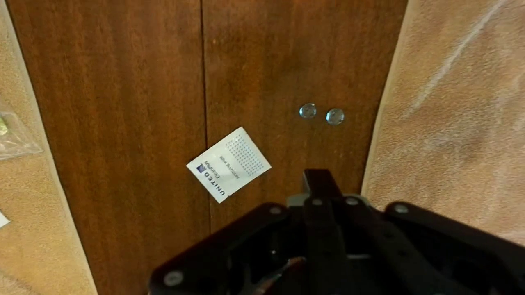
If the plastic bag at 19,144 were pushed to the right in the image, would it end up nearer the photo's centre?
Yes.
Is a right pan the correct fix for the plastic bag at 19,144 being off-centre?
No.
